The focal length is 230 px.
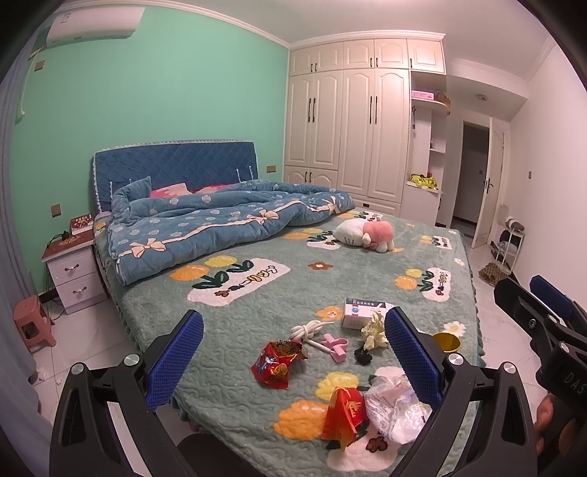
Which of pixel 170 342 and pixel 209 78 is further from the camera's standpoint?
pixel 209 78

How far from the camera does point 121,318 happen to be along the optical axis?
2.019 ft

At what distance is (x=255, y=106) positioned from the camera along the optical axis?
225.3 cm

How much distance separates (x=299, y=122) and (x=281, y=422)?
10.018 ft

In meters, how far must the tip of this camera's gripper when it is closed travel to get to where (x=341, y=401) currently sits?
0.223

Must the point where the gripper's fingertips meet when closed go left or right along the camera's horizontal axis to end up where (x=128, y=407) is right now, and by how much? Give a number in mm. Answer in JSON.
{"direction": "left", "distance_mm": 51}

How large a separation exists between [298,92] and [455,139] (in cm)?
265.4

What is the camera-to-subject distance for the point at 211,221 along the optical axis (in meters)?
0.975

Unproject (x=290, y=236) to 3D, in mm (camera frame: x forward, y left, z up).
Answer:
(1108, 9, 80)

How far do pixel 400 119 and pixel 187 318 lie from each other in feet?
8.532

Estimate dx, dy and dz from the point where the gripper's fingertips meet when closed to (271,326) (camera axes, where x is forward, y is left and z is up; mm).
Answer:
(368, 48, -136)

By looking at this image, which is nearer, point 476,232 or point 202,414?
point 202,414

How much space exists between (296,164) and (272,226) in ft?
6.881

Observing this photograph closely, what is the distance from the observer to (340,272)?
76.9cm

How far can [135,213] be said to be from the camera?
959 mm

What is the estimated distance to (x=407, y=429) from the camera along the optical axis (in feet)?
0.718

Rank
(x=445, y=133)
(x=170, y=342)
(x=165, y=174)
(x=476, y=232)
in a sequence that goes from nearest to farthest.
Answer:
(x=170, y=342) < (x=165, y=174) < (x=445, y=133) < (x=476, y=232)

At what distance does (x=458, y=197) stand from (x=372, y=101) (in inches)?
128.13

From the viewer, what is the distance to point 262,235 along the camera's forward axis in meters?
1.027

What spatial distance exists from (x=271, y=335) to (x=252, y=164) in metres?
2.333

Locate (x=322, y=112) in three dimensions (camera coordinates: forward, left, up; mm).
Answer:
(2382, -372, 1729)

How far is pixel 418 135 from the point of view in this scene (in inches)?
80.06

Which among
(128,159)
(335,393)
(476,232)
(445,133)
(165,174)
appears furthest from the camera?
(476,232)

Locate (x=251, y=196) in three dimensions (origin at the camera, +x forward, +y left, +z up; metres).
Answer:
(1.385, 0.257, 0.356)

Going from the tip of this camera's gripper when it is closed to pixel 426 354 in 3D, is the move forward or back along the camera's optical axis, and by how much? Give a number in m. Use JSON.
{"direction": "back", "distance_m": 0.058}

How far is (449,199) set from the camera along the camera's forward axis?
3077 mm

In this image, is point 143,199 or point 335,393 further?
point 143,199
